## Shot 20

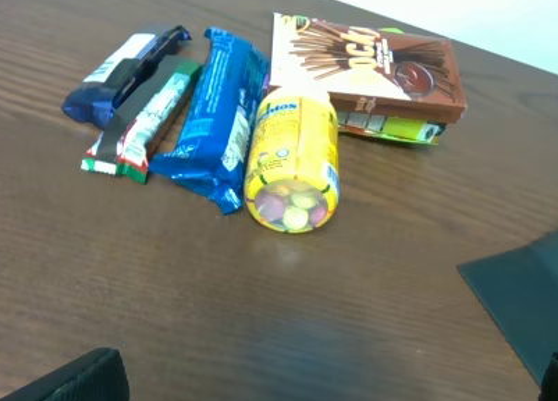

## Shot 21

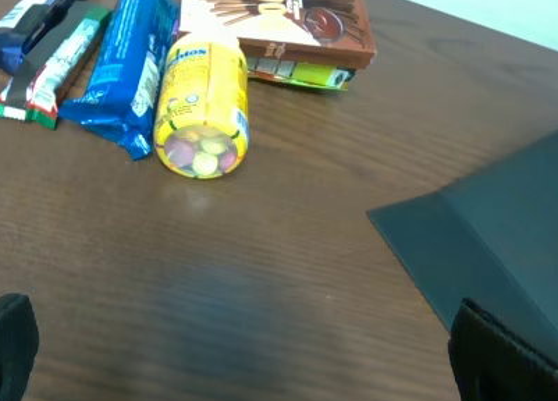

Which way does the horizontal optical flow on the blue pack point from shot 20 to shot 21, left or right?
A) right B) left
B) left
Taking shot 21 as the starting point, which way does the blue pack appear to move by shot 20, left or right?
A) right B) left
A) right
